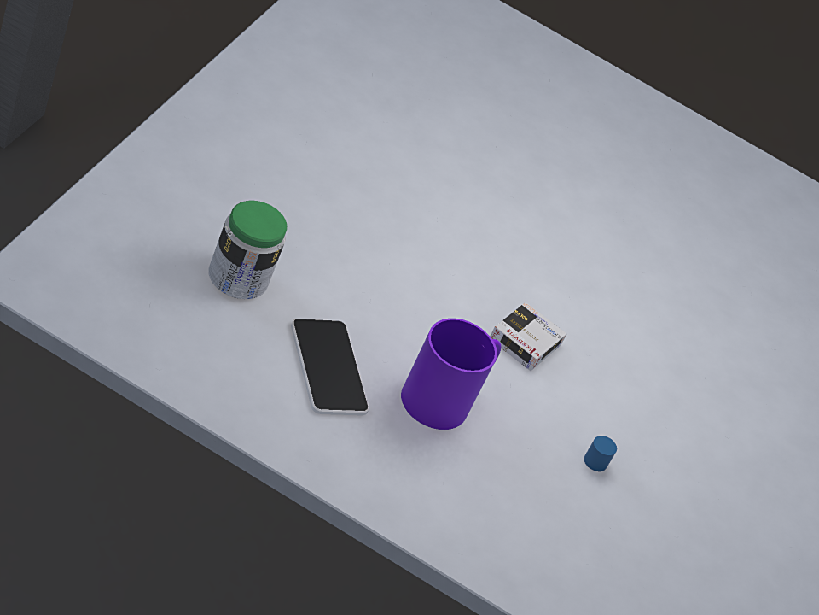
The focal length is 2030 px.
Question: So how far away from us is the phone at [329, 367] in this picture (m)? Answer in JSON.
Answer: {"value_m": 2.56}

Question: So how far away from us is pixel [255, 539] in this picture (m)? Answer in JSON.
Answer: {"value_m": 3.54}

Question: So how far away from us is the box at [528, 336] in this picture (m)? Answer in JSON.
Answer: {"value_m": 2.70}

Question: So how far away from us is pixel [522, 518] in this picture (m)? Answer in JSON.
Answer: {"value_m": 2.50}

Question: So how far away from us is the jar at [248, 249] in this picture (m)? Answer in JSON.
Answer: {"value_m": 2.54}

